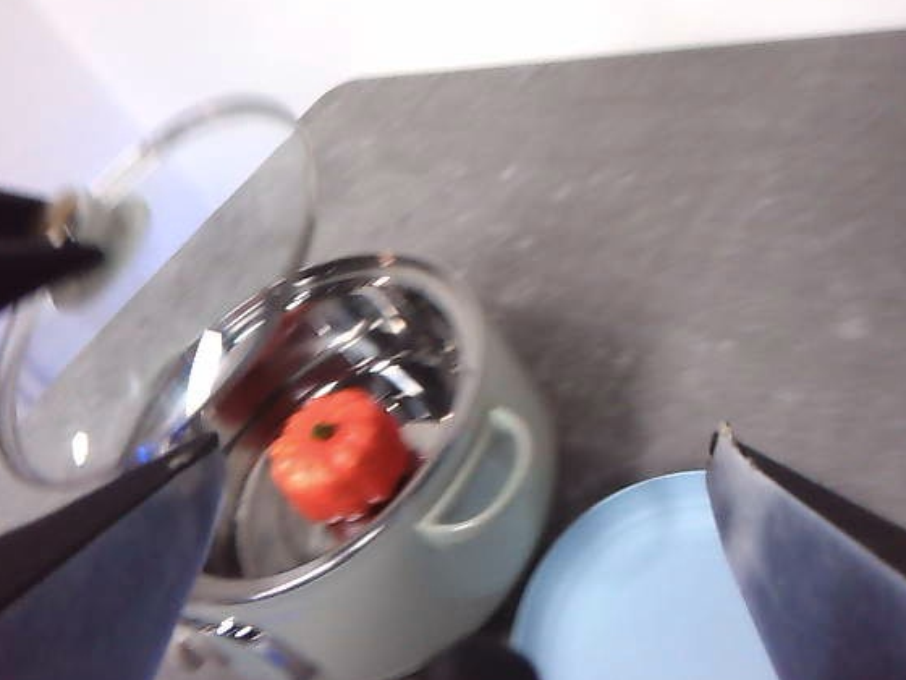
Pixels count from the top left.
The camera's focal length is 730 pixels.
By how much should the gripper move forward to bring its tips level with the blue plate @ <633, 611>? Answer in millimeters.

195 millimeters.

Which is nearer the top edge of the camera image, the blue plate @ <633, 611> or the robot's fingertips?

The robot's fingertips.

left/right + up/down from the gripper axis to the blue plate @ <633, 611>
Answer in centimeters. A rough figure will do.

9 centimeters right; 22 centimeters down.

